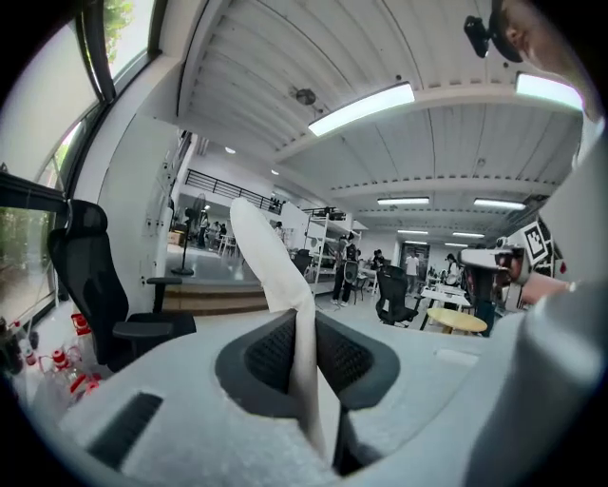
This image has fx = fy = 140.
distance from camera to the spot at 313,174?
3246 mm
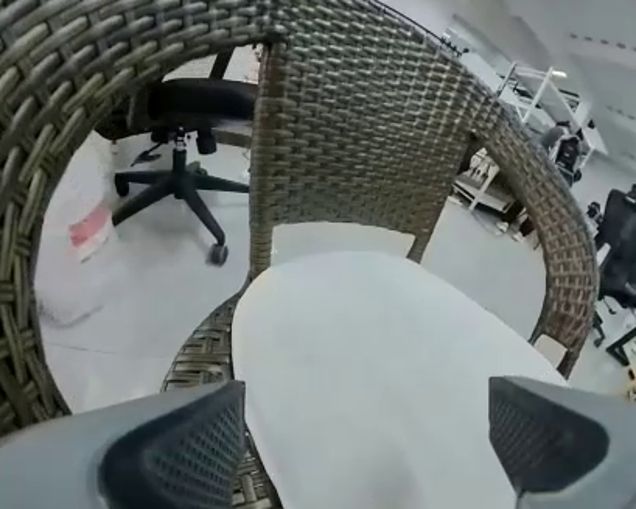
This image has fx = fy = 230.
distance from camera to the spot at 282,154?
225 mm
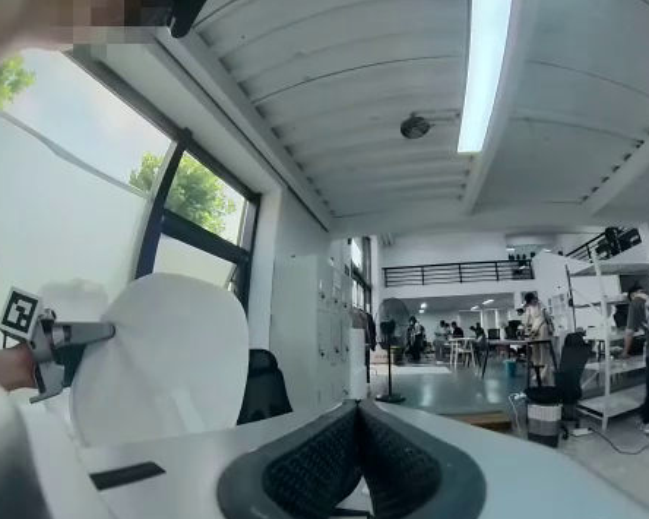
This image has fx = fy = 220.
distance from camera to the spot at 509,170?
1819 mm
